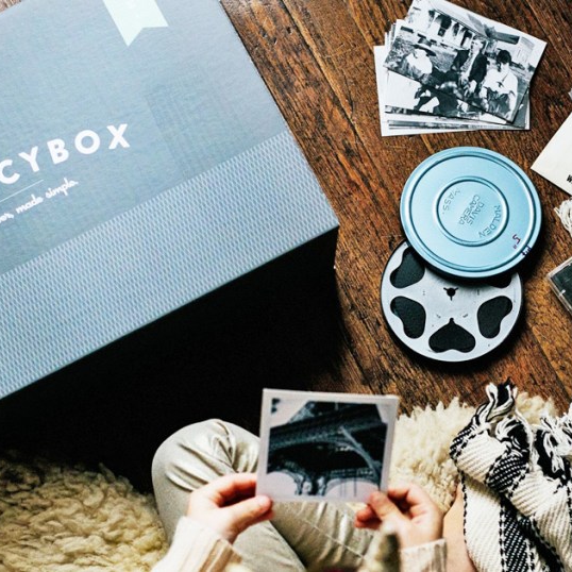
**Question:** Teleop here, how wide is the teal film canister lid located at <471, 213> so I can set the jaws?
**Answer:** 5.3 in.

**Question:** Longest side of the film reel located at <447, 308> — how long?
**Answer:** 5.1 in.

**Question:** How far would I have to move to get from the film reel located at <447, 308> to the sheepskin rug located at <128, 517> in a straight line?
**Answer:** 13.8 in.

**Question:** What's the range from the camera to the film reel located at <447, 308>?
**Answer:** 40.2 in.

